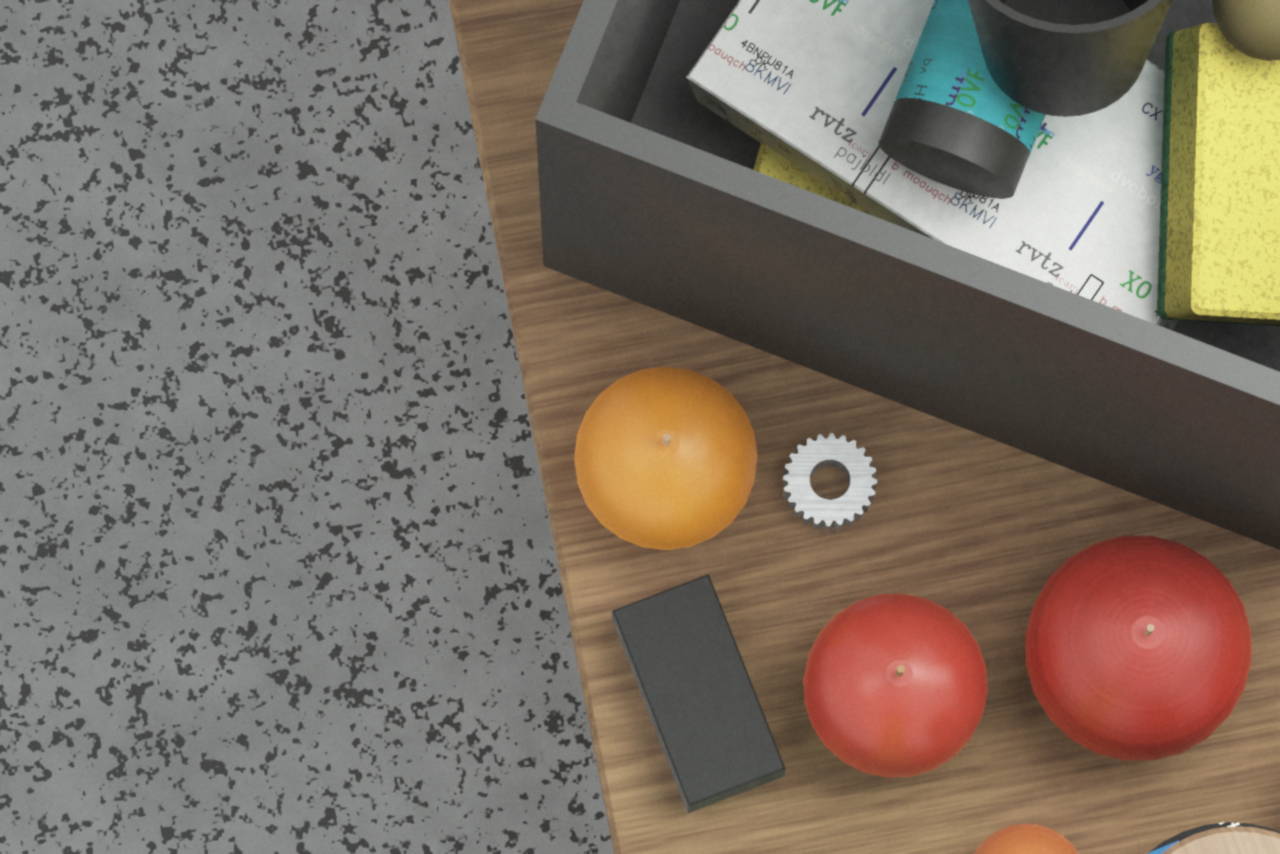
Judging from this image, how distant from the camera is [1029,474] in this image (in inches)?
79.93

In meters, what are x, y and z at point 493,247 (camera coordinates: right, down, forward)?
(-0.076, -0.093, 2.955)

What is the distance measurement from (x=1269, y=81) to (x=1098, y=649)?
0.20m

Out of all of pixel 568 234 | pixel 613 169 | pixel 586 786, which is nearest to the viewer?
pixel 613 169

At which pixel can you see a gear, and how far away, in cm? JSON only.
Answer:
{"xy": [840, 460], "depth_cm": 201.7}

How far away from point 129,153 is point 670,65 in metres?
0.95

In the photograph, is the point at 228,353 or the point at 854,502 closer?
the point at 854,502

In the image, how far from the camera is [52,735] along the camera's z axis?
2.91 m

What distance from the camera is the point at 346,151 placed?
296.4 cm

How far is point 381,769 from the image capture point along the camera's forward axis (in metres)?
2.90

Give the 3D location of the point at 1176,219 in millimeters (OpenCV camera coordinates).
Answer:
(181, -70, 1930)

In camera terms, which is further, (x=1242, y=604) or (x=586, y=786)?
(x=586, y=786)

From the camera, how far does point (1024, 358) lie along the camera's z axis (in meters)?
1.89

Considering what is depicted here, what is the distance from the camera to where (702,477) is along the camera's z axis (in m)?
1.97

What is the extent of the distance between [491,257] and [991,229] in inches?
39.63

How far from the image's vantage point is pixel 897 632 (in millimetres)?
1962

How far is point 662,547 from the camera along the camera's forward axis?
1.99 meters

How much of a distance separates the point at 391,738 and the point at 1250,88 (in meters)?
1.07
